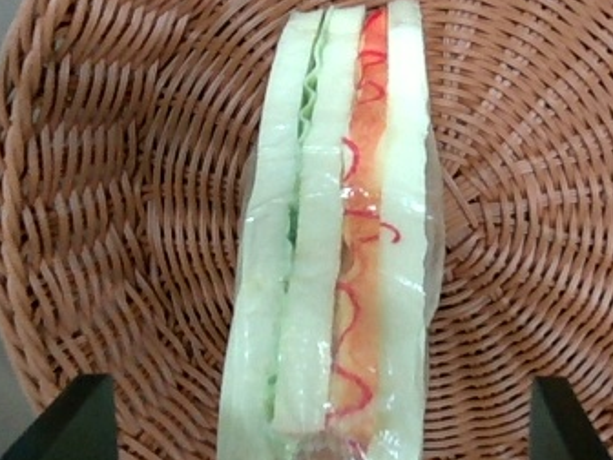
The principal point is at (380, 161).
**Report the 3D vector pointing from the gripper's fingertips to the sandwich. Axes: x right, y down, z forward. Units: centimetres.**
(0.2, -3.1, 2.1)

